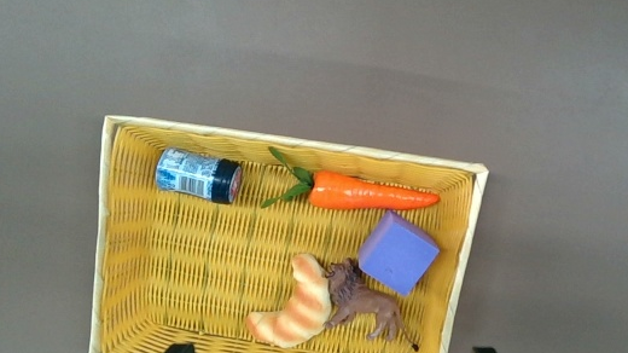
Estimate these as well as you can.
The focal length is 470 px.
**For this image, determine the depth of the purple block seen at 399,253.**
Maybe 48.2cm.

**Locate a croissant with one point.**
292,304

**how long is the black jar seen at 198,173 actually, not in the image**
It's 8.6cm long.

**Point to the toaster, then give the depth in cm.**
I don't see a toaster.

